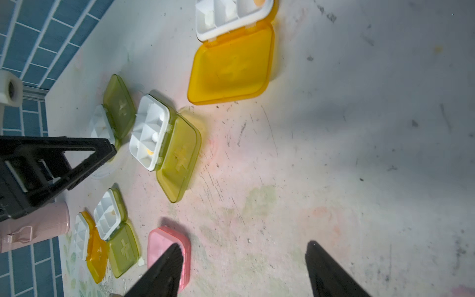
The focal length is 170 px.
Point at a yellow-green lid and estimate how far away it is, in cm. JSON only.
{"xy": [119, 106], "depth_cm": 30.7}
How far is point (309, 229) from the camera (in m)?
0.156
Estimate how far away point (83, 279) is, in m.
0.434
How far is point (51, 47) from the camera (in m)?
0.429
